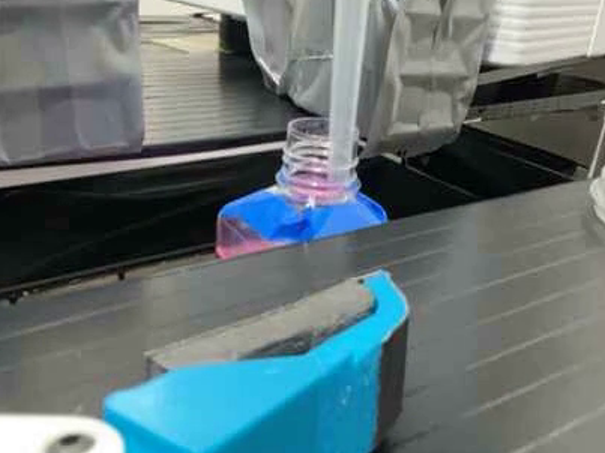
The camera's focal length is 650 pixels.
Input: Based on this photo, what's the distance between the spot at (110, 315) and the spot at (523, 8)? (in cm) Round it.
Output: 35
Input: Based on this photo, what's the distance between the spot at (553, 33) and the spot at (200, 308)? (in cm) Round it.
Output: 37
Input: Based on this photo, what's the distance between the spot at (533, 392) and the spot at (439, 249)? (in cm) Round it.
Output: 9
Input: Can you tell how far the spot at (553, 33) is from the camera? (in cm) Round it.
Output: 46
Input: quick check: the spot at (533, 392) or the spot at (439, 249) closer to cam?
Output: spot at (533, 392)
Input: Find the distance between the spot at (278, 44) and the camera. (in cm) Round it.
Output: 50
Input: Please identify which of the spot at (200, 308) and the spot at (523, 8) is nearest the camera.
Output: spot at (200, 308)
